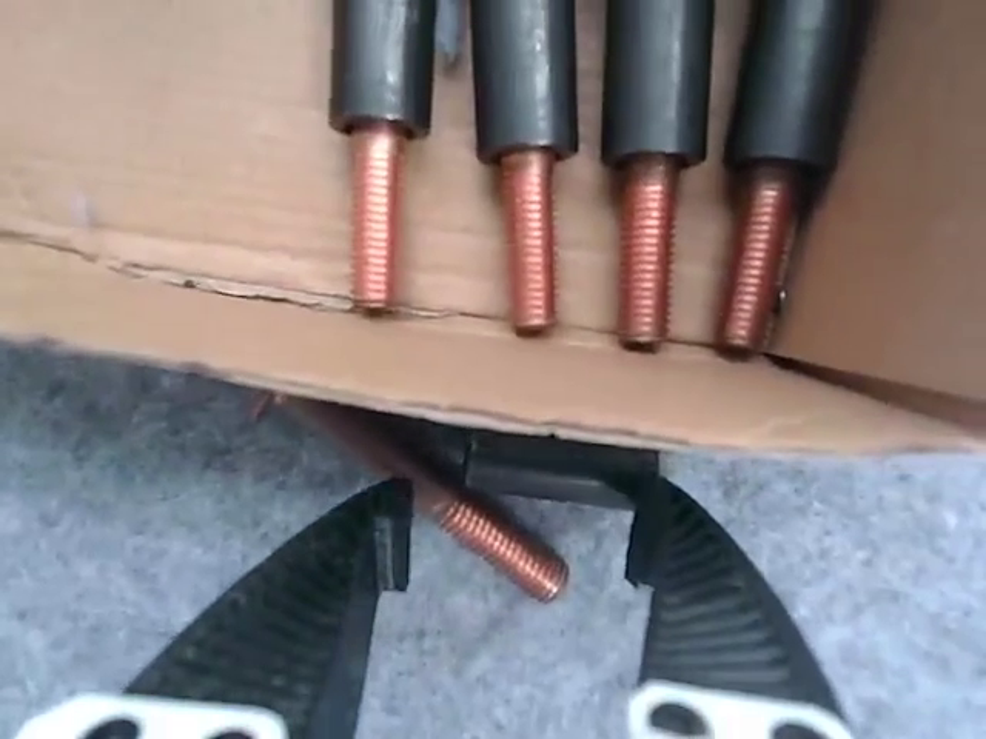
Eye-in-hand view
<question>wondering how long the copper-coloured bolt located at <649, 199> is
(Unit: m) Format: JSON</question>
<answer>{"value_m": 0.031}</answer>
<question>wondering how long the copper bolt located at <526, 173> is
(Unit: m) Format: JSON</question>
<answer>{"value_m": 0.030}</answer>
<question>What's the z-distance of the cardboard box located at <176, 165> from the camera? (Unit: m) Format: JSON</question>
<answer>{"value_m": 0.129}</answer>
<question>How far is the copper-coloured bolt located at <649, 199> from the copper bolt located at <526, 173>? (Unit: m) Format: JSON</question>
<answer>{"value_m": 0.020}</answer>
